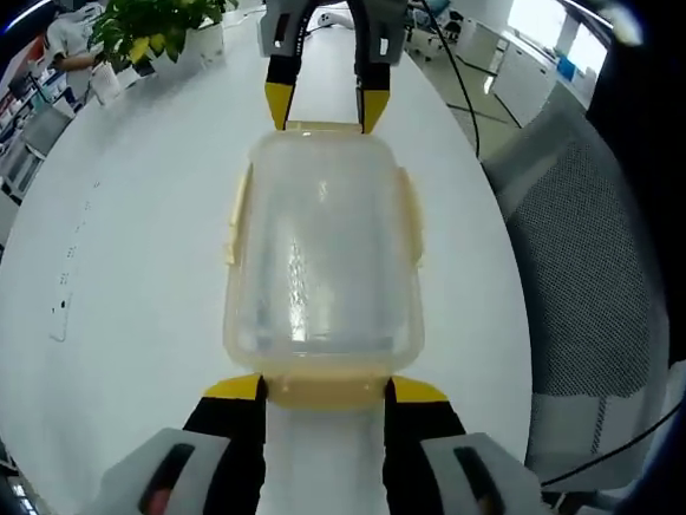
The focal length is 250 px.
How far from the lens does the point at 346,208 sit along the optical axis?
0.191 m

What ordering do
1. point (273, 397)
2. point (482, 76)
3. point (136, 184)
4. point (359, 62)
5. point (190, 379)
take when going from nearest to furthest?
1. point (273, 397)
2. point (359, 62)
3. point (190, 379)
4. point (136, 184)
5. point (482, 76)

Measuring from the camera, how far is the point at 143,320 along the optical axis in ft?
0.606

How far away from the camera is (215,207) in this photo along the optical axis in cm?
24.0

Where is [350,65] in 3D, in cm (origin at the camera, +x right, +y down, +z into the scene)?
(2.1, -38.7, 39.6)

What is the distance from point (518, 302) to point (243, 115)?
0.436m

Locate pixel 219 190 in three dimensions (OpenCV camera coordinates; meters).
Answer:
(-0.137, -0.075, 0.249)

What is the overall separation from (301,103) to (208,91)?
0.209 m

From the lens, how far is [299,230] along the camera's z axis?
0.594 ft

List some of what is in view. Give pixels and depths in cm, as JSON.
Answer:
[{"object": "container", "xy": [322, 253], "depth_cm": 17.8}, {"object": "white table", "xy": [131, 278], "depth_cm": 20.0}]

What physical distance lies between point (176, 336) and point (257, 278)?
0.110 meters

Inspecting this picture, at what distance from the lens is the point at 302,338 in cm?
15.6

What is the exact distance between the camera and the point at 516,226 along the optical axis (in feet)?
0.911

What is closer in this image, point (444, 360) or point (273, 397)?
point (273, 397)

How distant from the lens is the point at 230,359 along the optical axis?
7.16 inches

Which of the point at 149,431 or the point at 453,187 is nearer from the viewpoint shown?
the point at 149,431

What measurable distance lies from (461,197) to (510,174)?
0.337ft

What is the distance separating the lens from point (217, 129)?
294mm
